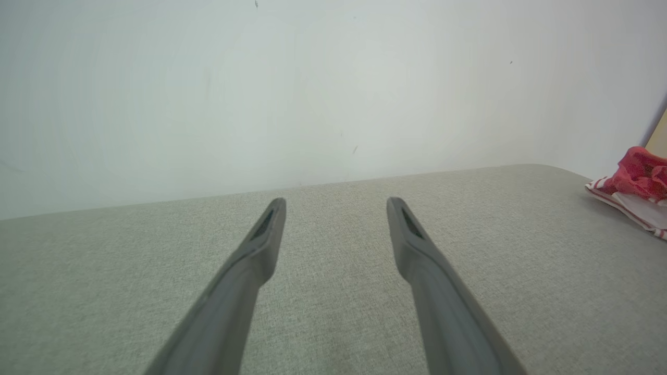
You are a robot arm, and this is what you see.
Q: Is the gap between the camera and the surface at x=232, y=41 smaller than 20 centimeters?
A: No.
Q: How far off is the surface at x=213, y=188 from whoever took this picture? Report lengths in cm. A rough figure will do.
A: In this image, the depth of the surface at x=213, y=188 is roughly 46 centimeters.
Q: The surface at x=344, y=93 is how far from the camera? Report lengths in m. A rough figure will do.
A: The depth of the surface at x=344, y=93 is 0.47 meters.
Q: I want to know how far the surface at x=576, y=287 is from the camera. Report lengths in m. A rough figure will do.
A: The camera sees the surface at x=576, y=287 at a depth of 0.20 meters.
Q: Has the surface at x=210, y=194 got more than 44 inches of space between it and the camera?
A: No.
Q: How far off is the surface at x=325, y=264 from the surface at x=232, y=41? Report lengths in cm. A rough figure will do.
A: In the real scene, the surface at x=232, y=41 and the surface at x=325, y=264 are separated by 37 centimeters, point to point.
